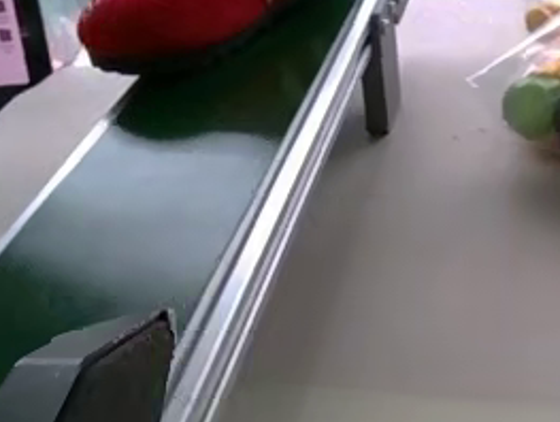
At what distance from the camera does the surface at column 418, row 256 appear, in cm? 36.8 cm
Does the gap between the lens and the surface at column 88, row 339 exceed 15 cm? no
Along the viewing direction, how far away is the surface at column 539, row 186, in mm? 396 mm
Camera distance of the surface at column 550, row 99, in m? 0.401 m
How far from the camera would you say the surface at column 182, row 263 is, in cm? 26.0 cm
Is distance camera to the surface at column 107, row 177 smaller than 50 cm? yes
